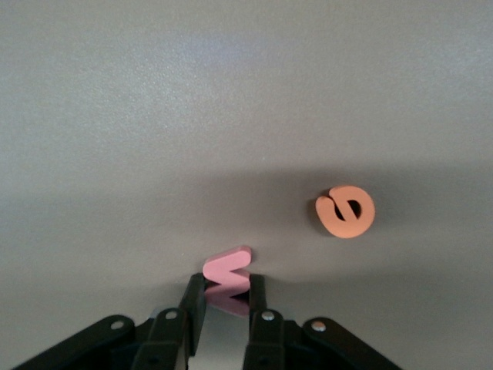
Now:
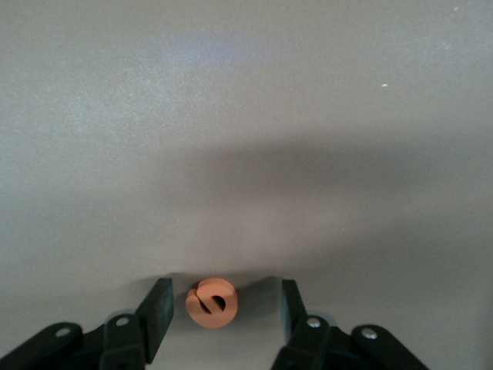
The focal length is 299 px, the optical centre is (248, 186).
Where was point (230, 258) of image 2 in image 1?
[367, 165]
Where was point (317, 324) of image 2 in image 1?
on the gripper
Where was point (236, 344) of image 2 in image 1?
[358, 264]
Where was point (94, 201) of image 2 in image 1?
[231, 90]
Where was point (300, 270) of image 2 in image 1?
[440, 184]
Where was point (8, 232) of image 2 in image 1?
[136, 117]
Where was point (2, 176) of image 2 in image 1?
[141, 56]
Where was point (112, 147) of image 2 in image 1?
[260, 32]
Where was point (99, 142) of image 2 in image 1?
[247, 25]
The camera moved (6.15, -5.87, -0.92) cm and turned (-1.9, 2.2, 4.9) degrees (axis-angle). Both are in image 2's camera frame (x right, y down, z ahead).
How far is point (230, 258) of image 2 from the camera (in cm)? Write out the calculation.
Same point in image 1: (367, 165)
Lens distortion: small
Corrected for the turn = (367, 165) rotated by (1.9, -2.2, -4.9) degrees = (352, 146)
Shift in x = 352 − 230 = 122 px
Pixels from centre = 352 − 248 = 104 px
Depth = (focal length × move right − pixels from centre × move ahead) ÷ shift = (299 × 6.15 − 104 × (-0.92)) ÷ 122 = (1838.85 − (-95.68)) ÷ 122 = 1934.53 ÷ 122 = 15.9 cm
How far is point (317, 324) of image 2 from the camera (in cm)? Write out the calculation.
Same point in image 1: it moves with the camera, so can't triangulate
Depth by eye ≈ 11.2 cm
